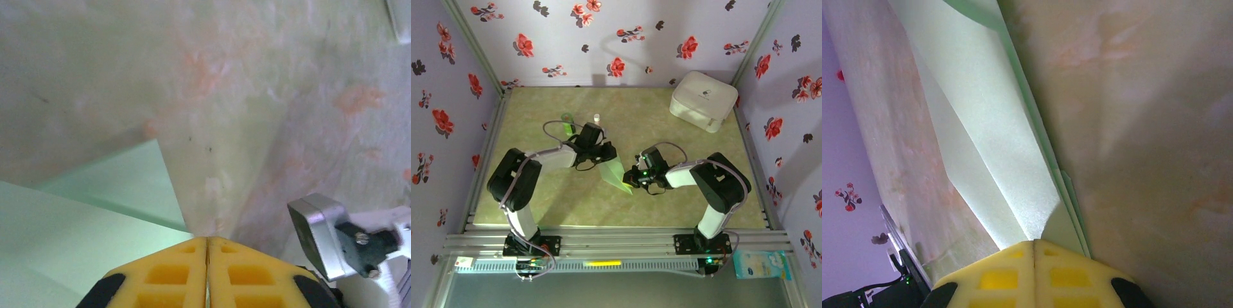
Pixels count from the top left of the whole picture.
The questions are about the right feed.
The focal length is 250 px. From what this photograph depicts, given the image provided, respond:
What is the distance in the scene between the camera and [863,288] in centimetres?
37.3

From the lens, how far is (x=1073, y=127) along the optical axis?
6.7 cm

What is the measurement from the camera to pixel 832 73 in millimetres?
527

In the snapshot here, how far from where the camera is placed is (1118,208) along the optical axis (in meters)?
0.063

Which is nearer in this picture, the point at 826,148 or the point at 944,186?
the point at 944,186

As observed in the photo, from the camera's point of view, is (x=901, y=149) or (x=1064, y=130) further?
(x=901, y=149)

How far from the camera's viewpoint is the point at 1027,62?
0.074 metres

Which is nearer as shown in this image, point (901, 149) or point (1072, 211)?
point (1072, 211)

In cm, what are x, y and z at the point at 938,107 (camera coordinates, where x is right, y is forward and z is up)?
(-4.9, 13.5, 2.5)

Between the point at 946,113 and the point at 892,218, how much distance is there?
1.486 feet

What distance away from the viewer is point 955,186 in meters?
0.149

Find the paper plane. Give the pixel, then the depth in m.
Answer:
[990, 128], 0.094 m

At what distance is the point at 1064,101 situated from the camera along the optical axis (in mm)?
67

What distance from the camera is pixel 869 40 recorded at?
0.227m

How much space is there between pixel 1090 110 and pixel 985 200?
7.6 cm

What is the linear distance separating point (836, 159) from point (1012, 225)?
24.40 inches

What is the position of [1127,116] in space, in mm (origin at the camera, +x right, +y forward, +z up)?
(21, 54, 8)

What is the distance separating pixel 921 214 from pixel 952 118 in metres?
0.172
